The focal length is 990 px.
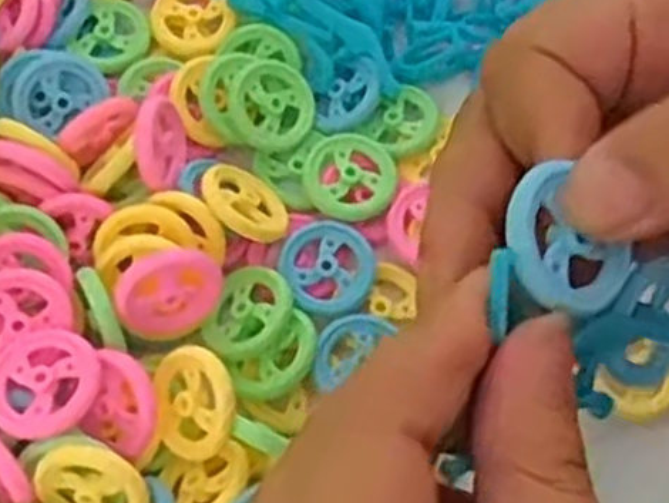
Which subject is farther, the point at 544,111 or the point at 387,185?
the point at 387,185

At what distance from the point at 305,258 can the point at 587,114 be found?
12.5 centimetres

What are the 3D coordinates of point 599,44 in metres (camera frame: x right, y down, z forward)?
(0.055, -0.043, 0.202)

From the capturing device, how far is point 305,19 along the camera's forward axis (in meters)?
0.324

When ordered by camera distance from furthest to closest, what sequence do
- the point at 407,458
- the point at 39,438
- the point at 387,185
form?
the point at 387,185
the point at 39,438
the point at 407,458

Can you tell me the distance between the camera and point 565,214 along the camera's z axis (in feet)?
0.621

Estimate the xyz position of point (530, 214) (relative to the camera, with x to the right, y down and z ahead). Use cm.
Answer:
(3.8, -0.7, 19.0)

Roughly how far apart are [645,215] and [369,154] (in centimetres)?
14.1

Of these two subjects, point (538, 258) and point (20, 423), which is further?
point (20, 423)

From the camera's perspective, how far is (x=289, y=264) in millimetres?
301

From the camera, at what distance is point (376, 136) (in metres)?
0.326

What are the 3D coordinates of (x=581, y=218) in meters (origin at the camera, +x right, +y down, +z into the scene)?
(0.047, -0.006, 0.188)

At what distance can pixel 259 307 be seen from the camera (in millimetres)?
291

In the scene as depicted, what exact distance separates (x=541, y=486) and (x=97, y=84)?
19.6 cm

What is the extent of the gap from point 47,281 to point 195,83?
0.276 ft

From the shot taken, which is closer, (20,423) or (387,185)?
(20,423)

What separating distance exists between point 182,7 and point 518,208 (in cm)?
18.8

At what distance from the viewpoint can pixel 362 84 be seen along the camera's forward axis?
0.326 m

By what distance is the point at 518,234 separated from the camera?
7.42 inches

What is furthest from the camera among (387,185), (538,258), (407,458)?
(387,185)

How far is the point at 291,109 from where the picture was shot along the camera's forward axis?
1.053 feet

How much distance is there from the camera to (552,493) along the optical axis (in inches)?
6.91

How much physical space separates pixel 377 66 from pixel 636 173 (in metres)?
0.153
